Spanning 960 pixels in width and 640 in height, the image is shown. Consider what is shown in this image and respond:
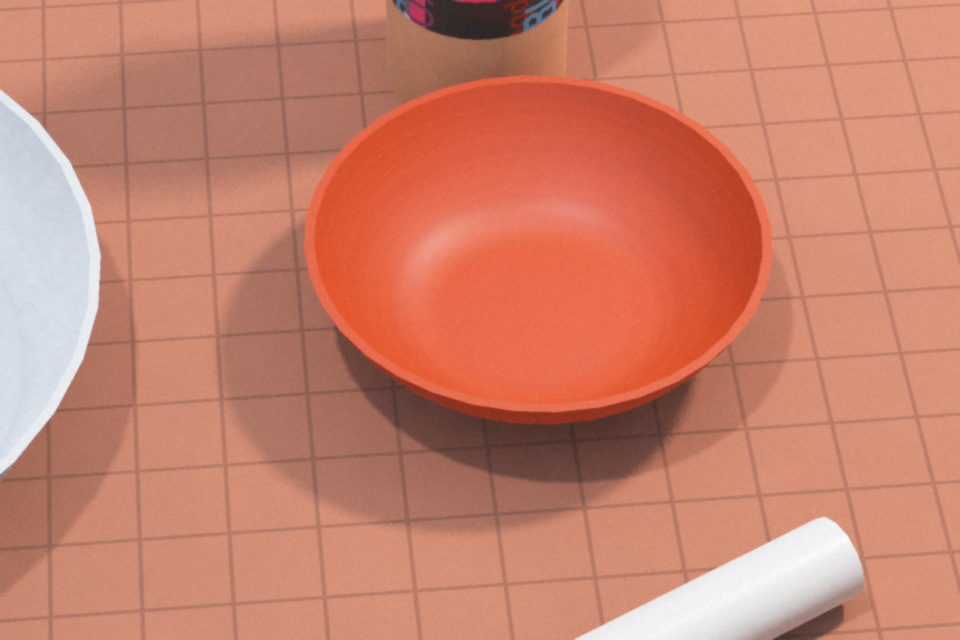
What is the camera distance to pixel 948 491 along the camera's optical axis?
3.163ft

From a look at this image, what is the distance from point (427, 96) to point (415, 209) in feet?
0.12

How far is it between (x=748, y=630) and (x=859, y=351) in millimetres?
131

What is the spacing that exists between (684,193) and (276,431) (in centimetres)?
15.1

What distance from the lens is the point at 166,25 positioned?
43.32 inches

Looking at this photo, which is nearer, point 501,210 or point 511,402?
point 511,402

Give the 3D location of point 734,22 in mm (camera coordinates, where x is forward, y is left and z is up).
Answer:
(1104, -87, 101)

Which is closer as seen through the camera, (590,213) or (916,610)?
(916,610)

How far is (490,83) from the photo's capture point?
40.43 inches

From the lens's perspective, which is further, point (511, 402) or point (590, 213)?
point (590, 213)

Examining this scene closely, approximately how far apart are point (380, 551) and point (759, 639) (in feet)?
0.38

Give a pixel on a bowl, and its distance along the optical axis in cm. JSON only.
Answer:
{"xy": [538, 247], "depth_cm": 102.5}

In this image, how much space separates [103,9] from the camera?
110.5 cm

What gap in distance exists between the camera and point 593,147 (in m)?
1.03

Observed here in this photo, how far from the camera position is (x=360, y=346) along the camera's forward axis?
0.95 meters

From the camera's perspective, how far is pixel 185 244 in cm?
103.0

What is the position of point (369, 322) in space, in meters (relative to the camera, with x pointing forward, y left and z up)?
(0.986, 0.034, -0.001)

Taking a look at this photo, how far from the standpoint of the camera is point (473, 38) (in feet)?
3.40
